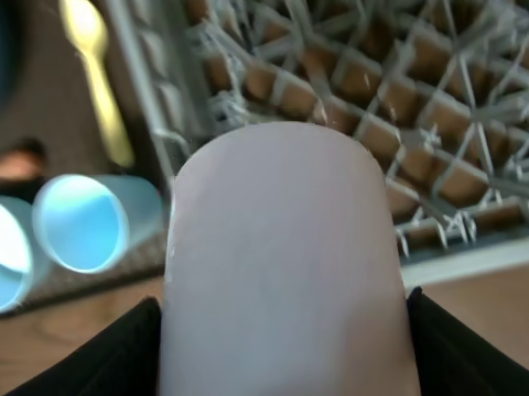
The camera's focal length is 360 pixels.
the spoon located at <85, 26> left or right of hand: left
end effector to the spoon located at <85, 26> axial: 29 centimetres
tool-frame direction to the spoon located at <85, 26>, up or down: up
